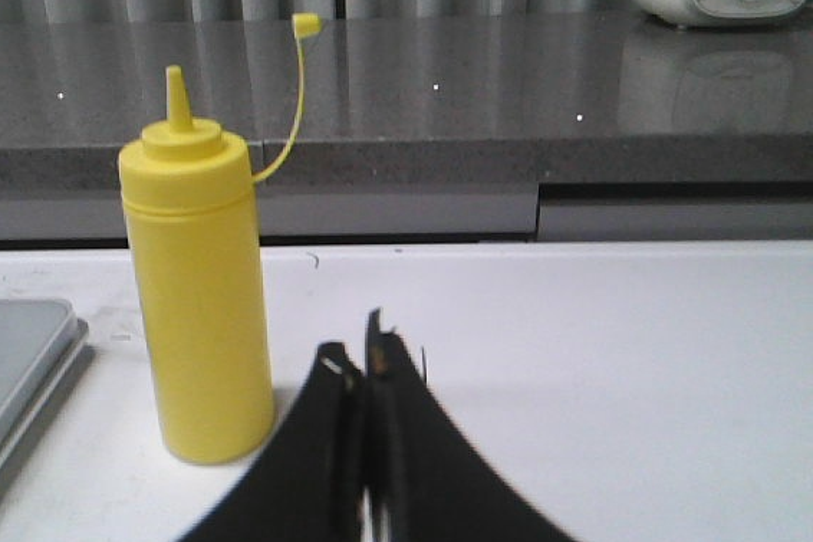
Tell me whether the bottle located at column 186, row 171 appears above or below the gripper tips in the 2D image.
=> Above
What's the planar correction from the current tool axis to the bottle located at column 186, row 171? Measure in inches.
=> 3.0 inches left, 1.1 inches down
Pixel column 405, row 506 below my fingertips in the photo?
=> Yes
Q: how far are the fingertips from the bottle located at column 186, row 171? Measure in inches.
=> About 8.6 inches
